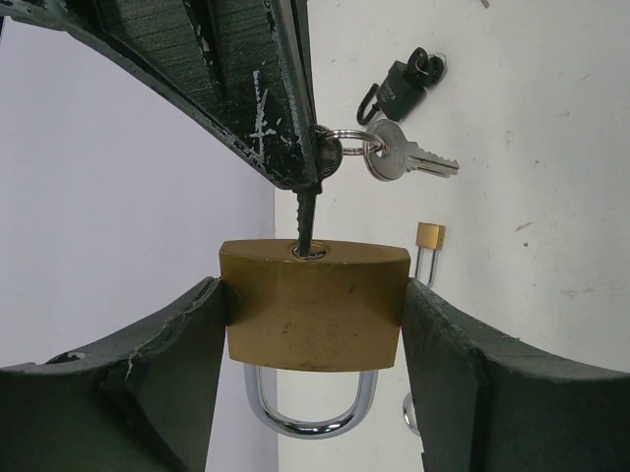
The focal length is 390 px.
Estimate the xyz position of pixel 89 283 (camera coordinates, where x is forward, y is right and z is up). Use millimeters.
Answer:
(586, -347, -67)

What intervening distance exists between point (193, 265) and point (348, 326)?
1.912ft

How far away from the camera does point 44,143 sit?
1.916ft

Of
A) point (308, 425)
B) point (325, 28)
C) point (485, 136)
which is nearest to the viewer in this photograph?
point (308, 425)

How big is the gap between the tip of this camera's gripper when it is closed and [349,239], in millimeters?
397

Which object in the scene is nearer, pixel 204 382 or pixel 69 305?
pixel 204 382

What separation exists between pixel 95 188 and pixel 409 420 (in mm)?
567

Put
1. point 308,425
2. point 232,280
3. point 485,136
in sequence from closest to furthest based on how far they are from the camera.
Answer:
point 232,280 < point 308,425 < point 485,136

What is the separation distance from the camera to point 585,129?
11.97 inches

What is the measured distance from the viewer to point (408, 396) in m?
0.430

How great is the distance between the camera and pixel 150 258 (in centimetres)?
63.8

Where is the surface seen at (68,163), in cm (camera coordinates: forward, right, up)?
(59.6, -38.5, 11.9)

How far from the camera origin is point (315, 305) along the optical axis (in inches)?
5.20

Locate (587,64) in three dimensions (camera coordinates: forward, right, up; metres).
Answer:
(0.306, 0.218, 0.141)

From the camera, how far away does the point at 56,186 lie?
22.97 inches

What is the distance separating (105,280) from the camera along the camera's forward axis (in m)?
0.598

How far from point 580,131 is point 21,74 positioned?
73.4cm

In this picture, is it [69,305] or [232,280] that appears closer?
[232,280]

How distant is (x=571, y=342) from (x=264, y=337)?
27.8 centimetres

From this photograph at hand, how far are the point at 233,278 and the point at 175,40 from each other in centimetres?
7.6

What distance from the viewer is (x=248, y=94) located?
108 millimetres

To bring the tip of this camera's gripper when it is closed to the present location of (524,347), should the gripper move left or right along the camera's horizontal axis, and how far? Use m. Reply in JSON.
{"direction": "right", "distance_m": 0.045}

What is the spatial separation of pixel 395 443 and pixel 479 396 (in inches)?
16.92

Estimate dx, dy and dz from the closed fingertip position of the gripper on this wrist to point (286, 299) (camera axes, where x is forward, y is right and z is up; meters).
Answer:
(-0.017, -0.010, -0.002)

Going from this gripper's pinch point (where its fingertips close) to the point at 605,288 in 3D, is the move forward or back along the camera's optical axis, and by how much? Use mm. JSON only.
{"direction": "forward", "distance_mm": 135}

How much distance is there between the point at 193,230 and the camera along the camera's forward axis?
683mm

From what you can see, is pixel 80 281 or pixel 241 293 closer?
pixel 241 293
